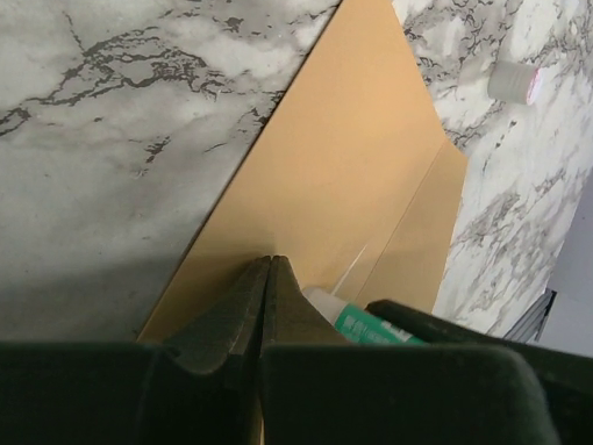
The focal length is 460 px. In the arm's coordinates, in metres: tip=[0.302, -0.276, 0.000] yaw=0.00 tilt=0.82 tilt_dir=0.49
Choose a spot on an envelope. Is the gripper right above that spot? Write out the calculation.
Envelope: pixel (351, 173)
Where the gripper would land: (259, 261)
Error right in the image ≈ 0.048 m
Error up in the image ≈ 0.016 m
Image right, in the arm's axes = (cos(yaw), sin(yaw)) = (cos(0.00), sin(0.00)) = (1.000, 0.000)
Image up, in the arm's axes = (-sin(yaw), cos(yaw)) = (0.000, 1.000)
Move = error right · image right + error up · image up = 0.048 · (1.000, 0.000) + 0.016 · (0.000, 1.000) = (0.048, 0.016) m
Target = tip + move = (0.302, -0.276) + (0.048, 0.016) = (0.350, -0.260) m
Distance to move = √(0.048² + 0.016²) = 0.051 m
Lined up (within 0.02 m)? 0.051 ≥ 0.02, so no
